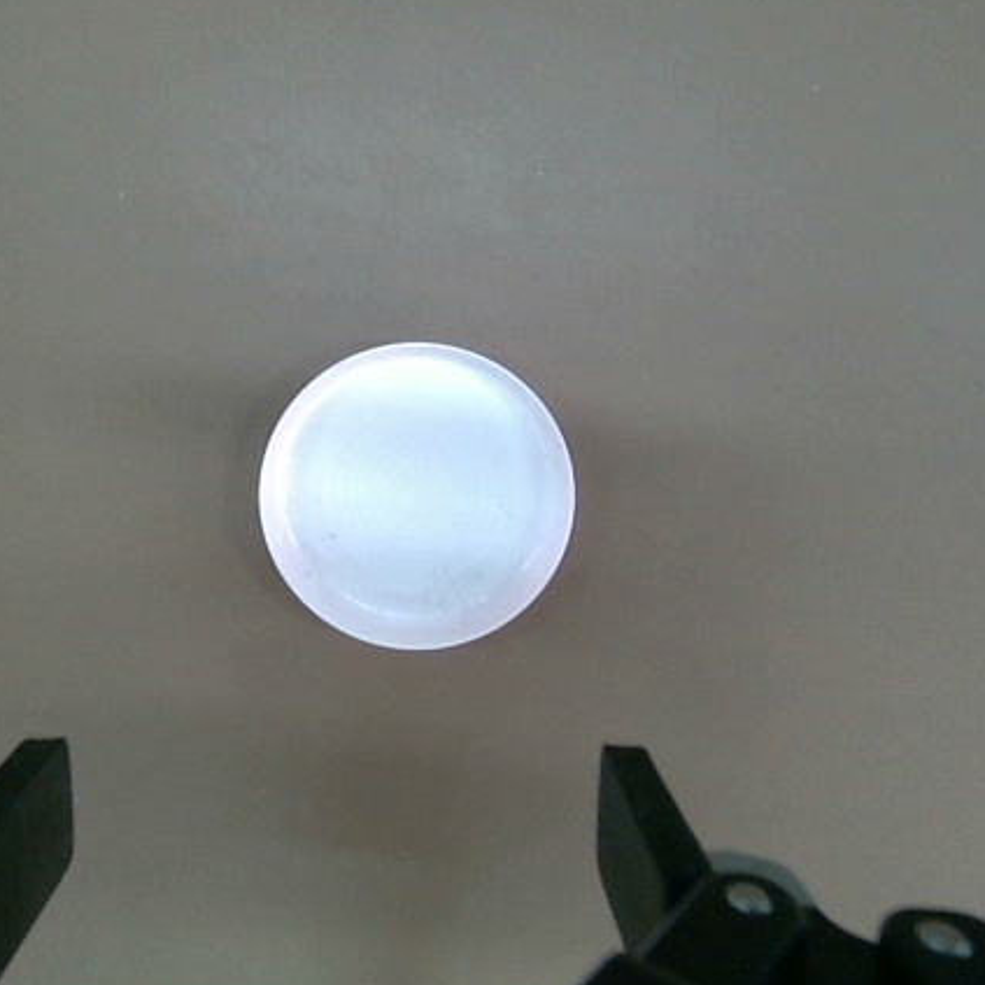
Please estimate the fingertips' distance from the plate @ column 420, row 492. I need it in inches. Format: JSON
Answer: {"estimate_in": 15.0}
